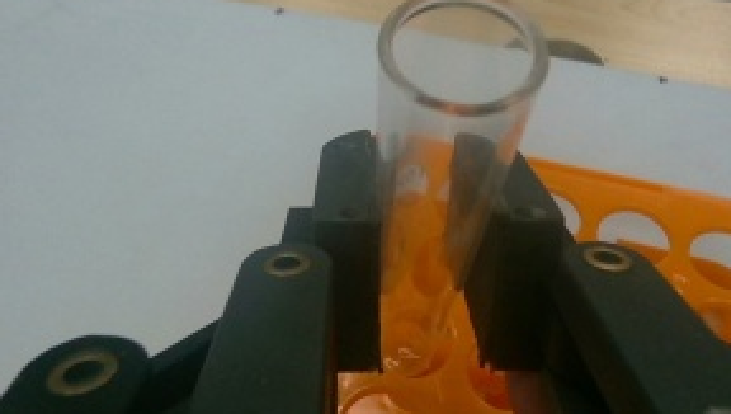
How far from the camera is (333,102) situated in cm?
25.9

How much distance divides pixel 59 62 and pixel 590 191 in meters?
0.287

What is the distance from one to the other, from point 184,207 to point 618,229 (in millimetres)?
166

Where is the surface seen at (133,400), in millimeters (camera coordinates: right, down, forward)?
(-24, 20, 57)

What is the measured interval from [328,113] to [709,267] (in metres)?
0.168

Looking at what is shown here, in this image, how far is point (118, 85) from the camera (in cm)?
28.6

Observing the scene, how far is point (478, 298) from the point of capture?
0.086 metres

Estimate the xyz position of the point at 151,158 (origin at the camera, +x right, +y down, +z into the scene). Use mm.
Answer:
(-97, -22, 251)

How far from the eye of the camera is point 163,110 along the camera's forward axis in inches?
10.63

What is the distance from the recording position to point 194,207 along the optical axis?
23.1 centimetres

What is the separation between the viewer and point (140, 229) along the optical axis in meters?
0.227

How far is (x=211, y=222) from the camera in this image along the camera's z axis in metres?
0.225

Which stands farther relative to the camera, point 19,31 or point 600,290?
point 19,31

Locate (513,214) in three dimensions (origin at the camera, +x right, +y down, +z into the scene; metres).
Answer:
(0.020, 0.001, 0.076)

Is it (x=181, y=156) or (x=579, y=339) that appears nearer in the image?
(x=579, y=339)

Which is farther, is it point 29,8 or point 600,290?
point 29,8

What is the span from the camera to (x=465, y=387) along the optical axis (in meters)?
0.125

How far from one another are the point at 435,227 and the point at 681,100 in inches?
8.25

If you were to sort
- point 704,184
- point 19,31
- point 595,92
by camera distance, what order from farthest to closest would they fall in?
point 19,31, point 595,92, point 704,184

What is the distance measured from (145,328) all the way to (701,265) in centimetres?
17.7

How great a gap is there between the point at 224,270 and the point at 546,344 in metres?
0.153

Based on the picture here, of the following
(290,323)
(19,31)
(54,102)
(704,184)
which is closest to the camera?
(290,323)

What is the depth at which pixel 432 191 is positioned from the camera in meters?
0.069
